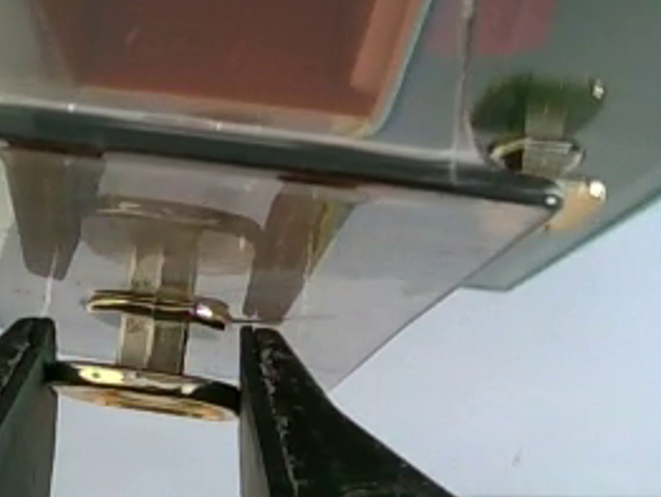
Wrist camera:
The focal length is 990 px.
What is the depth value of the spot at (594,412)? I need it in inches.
The z-distance from the camera to the spot at (594,412) is 21.9 in.

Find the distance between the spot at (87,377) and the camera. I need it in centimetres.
The estimated depth of the spot at (87,377) from the camera is 13.7 cm.

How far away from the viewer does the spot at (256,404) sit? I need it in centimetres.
The distance from the camera to the spot at (256,404) is 11.6 cm.

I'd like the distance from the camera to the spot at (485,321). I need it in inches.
The spot at (485,321) sits 21.5 in from the camera.

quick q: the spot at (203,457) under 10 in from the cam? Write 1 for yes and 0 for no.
0

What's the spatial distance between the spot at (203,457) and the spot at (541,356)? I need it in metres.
In the real scene, the spot at (203,457) and the spot at (541,356) are separated by 0.189 m, point to point.

